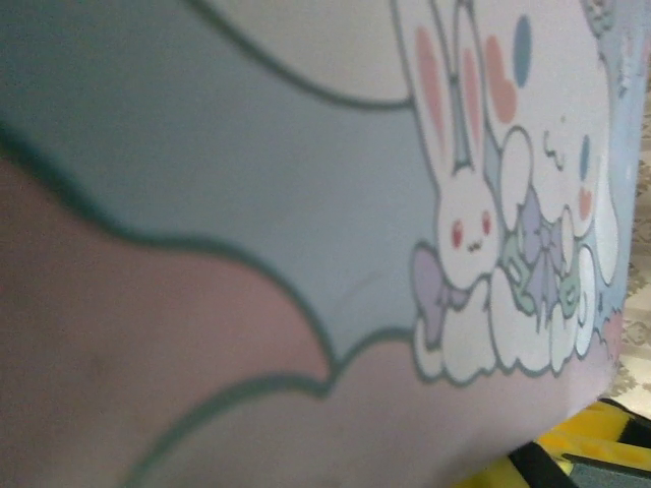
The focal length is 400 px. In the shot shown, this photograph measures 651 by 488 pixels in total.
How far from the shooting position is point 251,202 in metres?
0.04

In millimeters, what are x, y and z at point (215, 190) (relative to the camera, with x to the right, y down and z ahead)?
(-12, -6, 42)

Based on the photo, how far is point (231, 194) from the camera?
1.71 inches

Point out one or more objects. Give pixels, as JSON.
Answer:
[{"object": "cartoon rabbit", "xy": [463, 219]}]

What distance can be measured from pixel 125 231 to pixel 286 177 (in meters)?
0.02

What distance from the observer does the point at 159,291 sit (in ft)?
0.13

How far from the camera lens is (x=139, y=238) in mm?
39

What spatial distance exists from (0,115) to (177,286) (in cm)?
2.1

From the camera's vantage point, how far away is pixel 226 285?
0.143 feet

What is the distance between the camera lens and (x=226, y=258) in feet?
0.14

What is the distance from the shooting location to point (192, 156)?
1.62 inches

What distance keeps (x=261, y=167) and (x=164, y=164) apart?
0.035ft

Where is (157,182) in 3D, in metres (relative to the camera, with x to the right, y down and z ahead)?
(-0.017, -0.006, 0.039)

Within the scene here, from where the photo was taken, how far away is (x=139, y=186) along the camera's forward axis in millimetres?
38
